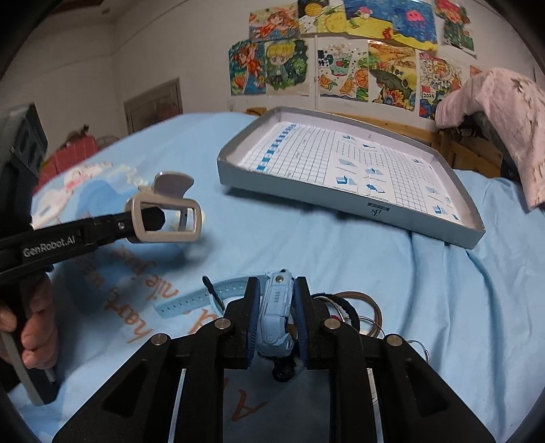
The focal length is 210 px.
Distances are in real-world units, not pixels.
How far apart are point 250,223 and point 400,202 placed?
7.53 inches

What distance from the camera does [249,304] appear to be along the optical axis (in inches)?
3.69

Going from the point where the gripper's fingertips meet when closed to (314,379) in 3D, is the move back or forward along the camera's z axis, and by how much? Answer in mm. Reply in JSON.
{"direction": "back", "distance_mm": 29}

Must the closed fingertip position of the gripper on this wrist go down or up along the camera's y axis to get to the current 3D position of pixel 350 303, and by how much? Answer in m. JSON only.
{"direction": "down", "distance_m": 0.019}

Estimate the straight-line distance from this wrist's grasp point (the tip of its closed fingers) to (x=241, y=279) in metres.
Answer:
0.033

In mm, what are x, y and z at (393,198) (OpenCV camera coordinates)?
(154, -40, 237)

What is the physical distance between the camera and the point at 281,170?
270 millimetres

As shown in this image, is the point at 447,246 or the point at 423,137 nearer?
the point at 447,246

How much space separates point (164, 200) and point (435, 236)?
270mm

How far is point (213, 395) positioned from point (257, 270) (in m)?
0.131

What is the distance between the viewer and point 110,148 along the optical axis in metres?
0.369

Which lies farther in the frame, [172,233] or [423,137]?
[423,137]

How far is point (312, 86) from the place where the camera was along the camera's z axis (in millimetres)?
912

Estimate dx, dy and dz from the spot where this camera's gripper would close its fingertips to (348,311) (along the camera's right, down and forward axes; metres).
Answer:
(0.050, 0.019, 0.000)

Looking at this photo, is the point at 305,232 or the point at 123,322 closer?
the point at 123,322

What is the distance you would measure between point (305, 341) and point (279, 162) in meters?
0.249

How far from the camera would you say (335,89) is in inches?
34.49

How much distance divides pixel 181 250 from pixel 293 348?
0.140 metres

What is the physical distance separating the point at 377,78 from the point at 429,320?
1117 millimetres

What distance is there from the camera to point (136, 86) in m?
1.285

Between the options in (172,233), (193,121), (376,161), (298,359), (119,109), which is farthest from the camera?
(119,109)

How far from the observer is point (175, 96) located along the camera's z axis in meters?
1.233

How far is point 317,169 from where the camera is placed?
10.71 inches

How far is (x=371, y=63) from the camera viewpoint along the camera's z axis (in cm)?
71.1

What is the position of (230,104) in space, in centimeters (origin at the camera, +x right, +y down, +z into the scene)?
(-28.2, -80.3, 114.3)

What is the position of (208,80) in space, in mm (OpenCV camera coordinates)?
(-437, -995, 1085)

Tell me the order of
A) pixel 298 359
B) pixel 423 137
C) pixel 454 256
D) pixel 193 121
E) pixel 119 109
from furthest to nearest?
pixel 119 109 > pixel 423 137 > pixel 193 121 > pixel 454 256 > pixel 298 359
